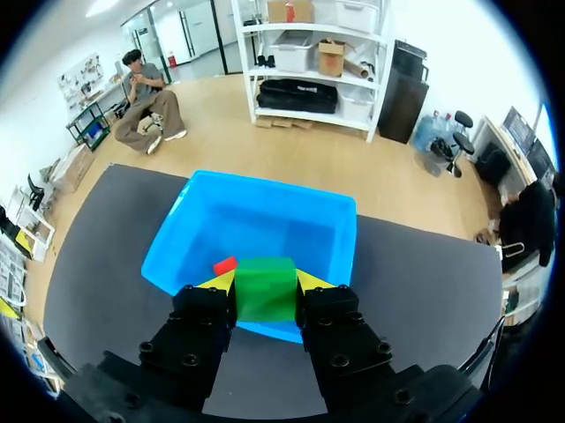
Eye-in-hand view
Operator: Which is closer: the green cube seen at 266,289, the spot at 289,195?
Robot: green cube seen at 266,289
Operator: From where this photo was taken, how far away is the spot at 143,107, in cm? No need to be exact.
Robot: 135
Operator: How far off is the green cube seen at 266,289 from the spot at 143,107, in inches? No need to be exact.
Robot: 82
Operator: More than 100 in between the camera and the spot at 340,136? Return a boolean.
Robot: False
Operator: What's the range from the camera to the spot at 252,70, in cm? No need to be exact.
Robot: 121
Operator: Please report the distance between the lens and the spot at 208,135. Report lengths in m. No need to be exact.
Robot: 1.67
